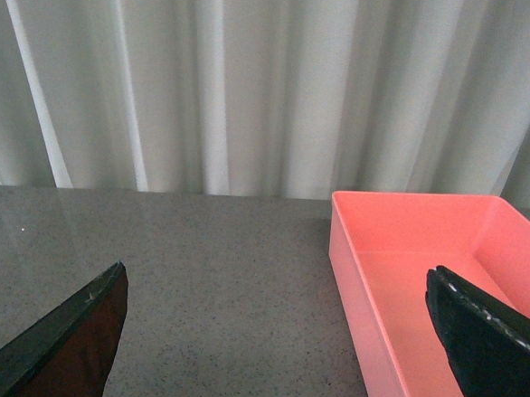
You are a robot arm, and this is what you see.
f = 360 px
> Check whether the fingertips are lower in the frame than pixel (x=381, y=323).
No.
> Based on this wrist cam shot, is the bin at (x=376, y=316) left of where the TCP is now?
no
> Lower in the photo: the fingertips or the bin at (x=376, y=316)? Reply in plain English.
In the photo, the bin at (x=376, y=316) appears lower than the fingertips.
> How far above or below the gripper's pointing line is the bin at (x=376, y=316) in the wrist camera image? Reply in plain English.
Nudge it 17.6 cm down.
